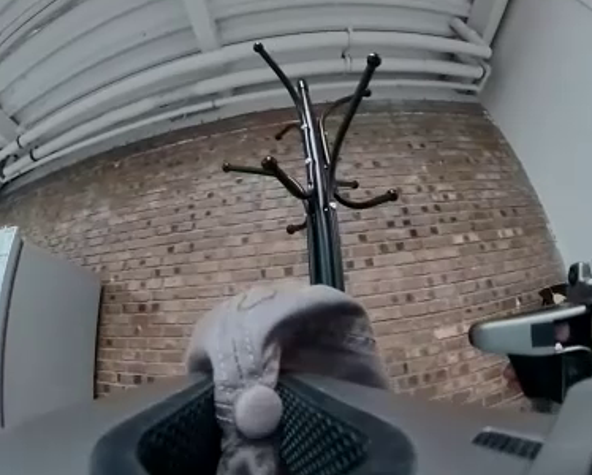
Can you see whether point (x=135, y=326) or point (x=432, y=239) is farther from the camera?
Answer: point (x=432, y=239)
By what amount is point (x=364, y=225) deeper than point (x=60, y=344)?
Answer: roughly 550 millimetres
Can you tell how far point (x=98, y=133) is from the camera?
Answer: roughly 1266 millimetres
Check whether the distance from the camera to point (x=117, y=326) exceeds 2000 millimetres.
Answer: nope
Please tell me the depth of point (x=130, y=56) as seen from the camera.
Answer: roughly 1177 millimetres
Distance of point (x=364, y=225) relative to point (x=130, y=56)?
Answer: roughly 1848 millimetres
